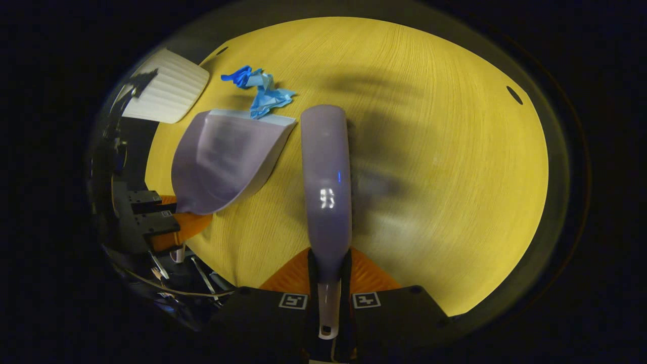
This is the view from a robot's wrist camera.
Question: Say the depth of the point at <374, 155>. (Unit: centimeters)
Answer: Approximately 15.7 centimeters

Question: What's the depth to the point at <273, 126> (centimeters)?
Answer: Approximately 17.5 centimeters

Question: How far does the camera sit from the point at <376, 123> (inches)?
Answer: Approximately 6.0 inches

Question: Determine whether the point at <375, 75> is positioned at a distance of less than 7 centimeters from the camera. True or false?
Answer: False

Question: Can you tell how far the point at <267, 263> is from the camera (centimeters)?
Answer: Approximately 20.8 centimeters

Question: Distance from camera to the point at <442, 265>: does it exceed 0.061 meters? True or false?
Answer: True

